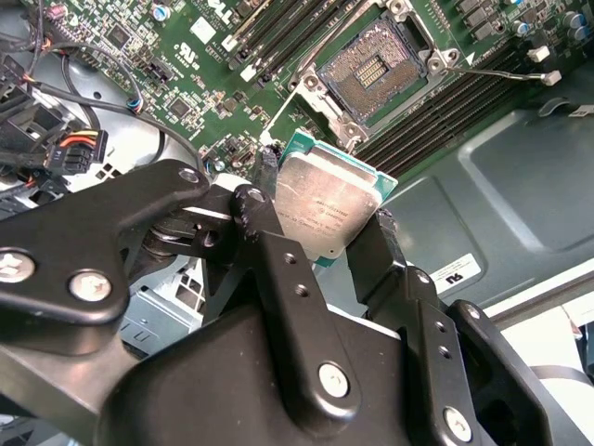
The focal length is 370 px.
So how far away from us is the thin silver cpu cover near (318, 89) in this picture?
10.1 inches
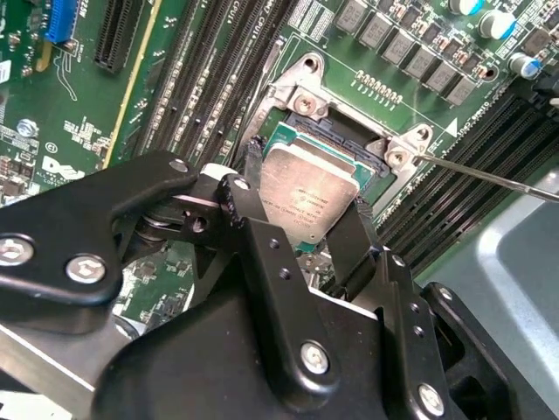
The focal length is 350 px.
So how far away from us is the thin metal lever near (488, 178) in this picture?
4.5 inches
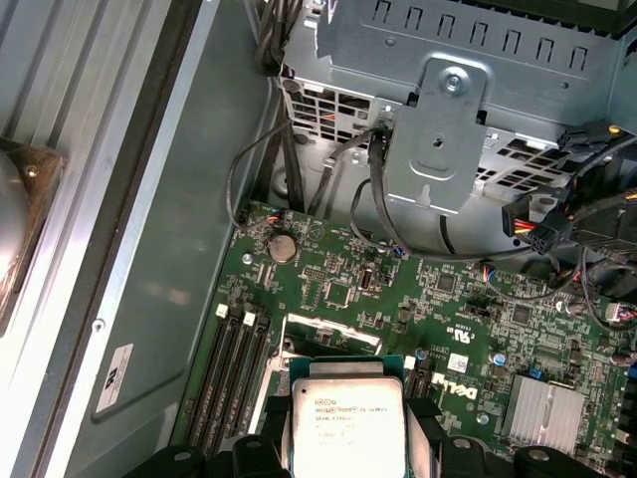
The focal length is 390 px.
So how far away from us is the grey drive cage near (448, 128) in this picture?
8.6 inches
